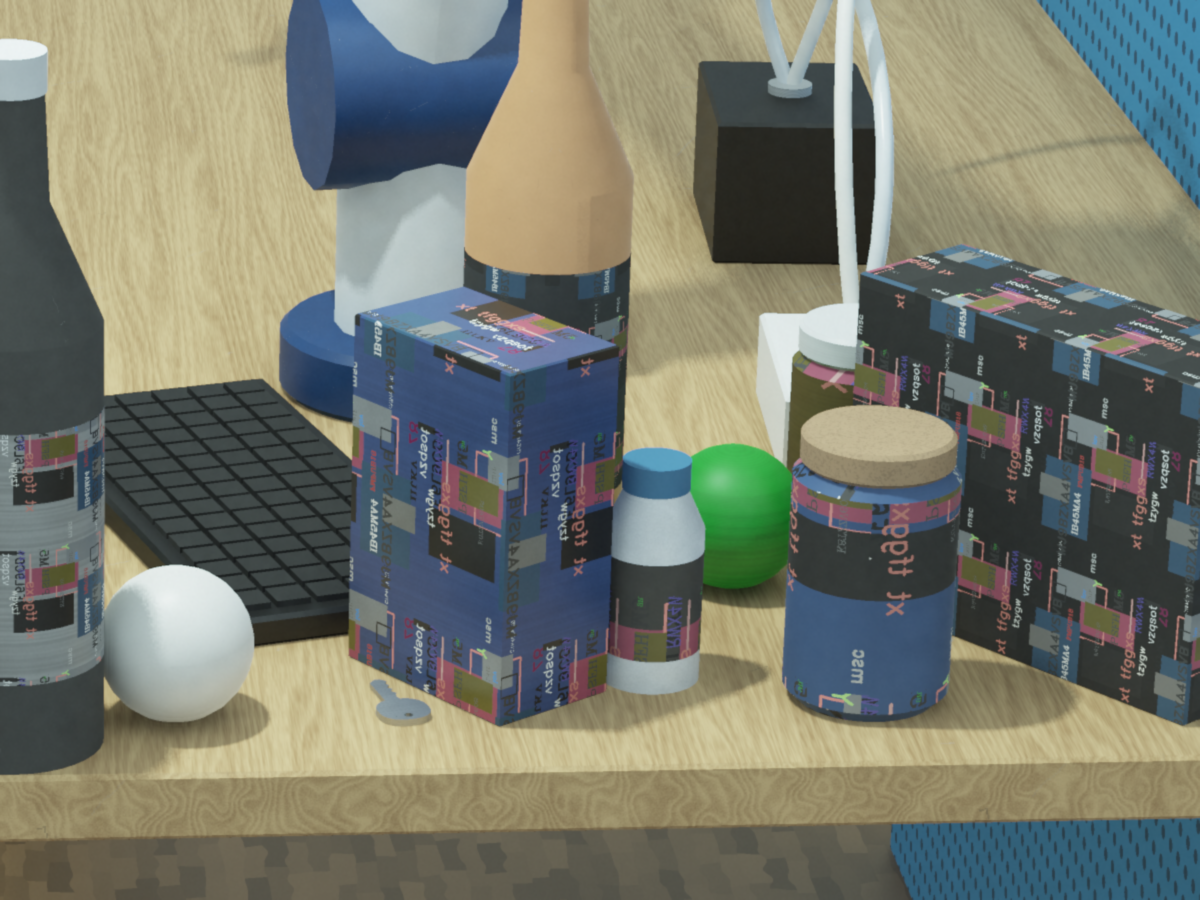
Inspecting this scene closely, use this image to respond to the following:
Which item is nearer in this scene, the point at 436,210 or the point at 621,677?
the point at 621,677

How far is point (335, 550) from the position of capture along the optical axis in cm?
228.3

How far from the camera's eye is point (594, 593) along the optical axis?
215.9cm

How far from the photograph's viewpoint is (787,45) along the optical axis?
10.442ft

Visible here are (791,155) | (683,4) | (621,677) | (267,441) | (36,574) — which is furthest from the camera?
(683,4)

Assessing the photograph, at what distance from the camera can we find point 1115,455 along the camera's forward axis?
7.091ft

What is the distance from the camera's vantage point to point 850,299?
246.8 centimetres

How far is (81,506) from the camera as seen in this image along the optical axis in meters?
2.05

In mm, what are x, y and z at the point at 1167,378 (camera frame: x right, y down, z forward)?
(242, -30, 2130)

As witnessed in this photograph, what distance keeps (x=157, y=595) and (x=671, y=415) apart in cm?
47.8

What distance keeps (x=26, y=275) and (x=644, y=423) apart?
0.56 metres

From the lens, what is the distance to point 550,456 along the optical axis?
2116mm

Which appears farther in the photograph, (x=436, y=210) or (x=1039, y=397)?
(x=436, y=210)

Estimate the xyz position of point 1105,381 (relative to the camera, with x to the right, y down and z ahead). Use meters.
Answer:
(0.218, -0.030, 2.156)

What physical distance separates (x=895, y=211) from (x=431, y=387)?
30.63 inches

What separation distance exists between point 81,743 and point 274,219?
0.76 m

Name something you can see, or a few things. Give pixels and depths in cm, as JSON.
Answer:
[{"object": "ball", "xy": [176, 643], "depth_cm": 209.6}, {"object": "bottle", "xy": [655, 575], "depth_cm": 216.2}]

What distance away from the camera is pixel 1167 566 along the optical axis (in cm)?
215.4
